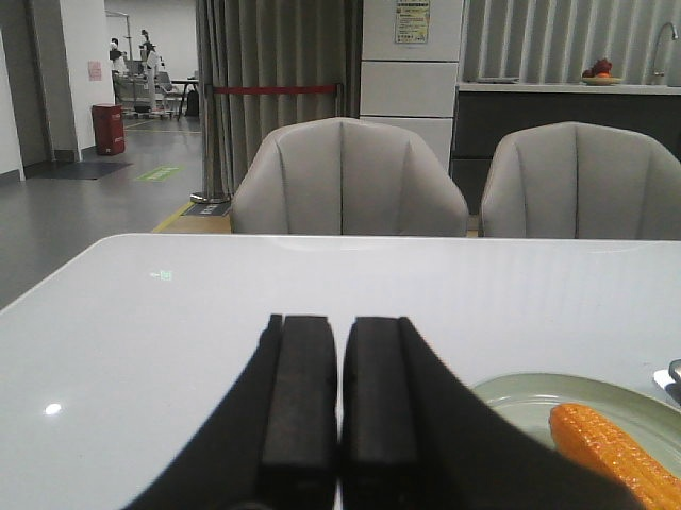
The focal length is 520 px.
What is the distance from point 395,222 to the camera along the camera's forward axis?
113.6cm

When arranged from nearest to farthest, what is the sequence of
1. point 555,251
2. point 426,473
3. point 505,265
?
point 426,473 → point 505,265 → point 555,251

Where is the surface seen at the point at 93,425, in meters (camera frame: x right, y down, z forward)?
(-0.195, 0.153, 0.414)

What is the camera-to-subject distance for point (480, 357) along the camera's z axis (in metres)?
0.516

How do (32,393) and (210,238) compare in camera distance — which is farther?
(210,238)

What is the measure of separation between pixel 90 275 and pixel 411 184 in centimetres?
65.6

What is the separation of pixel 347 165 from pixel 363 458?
1095mm

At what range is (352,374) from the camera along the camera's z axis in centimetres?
9.6

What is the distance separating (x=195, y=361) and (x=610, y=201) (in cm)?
99.4

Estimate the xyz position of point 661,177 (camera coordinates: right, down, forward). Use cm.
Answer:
(67.2, -11.2, 110.5)

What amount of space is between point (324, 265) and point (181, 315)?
0.744ft

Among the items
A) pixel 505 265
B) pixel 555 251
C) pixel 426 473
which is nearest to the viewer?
pixel 426 473

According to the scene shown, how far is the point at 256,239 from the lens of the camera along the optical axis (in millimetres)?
854

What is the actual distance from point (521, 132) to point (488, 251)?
499mm

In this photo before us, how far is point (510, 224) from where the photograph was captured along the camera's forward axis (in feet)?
3.638

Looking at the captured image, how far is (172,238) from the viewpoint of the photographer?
85.2 centimetres

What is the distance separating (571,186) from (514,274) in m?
0.548

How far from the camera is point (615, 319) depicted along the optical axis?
60.0 centimetres

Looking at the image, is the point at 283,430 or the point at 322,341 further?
the point at 322,341

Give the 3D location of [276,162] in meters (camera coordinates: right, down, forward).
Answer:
(-0.137, -0.146, 1.095)

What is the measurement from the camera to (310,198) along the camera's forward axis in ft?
3.718

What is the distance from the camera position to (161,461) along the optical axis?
0.376 m

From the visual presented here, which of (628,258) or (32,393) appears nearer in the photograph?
(32,393)
